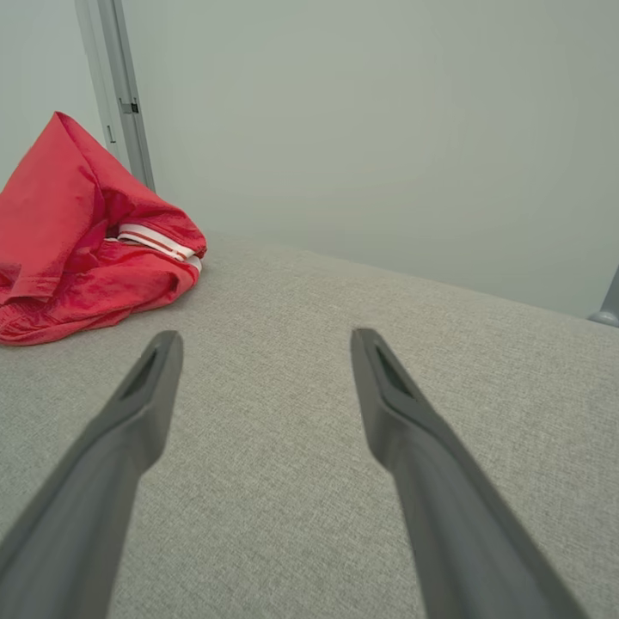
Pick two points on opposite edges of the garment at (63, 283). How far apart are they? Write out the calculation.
Actual span ≈ 19.6 cm
Opposite edges: (19, 345), (138, 181)
Apparent span = √((138 - 19)² + (345 - 181)²) = 203 px
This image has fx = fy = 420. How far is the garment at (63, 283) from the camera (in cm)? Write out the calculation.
Depth = focal length × actual span / apparent span = 420 × 19.6 / 203 = 40.6 cm
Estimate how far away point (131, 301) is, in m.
0.392
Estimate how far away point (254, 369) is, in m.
0.329
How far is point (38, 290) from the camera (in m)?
0.369
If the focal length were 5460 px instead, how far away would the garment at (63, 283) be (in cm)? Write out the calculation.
Depth = focal length × actual span / apparent span = 5460 × 19.6 / 203 = 527.2 cm
